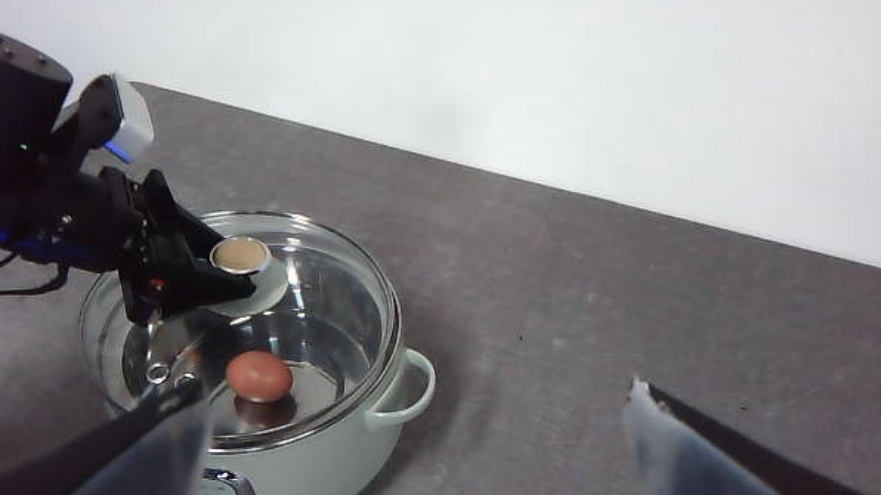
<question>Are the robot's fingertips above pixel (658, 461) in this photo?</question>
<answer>Yes.</answer>
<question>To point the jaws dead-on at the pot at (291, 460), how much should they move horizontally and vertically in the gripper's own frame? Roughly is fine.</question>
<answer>Roughly 89 millimeters to the left and 223 millimeters down.</answer>
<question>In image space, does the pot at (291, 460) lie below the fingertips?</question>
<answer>Yes.</answer>
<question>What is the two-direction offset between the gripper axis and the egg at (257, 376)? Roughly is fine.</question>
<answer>The alignment correction needed for the egg at (257, 376) in the gripper's frame is 134 millimeters to the left and 214 millimeters down.</answer>
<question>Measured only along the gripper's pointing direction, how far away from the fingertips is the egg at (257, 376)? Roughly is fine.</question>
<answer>About 370 millimeters, forward only.</answer>
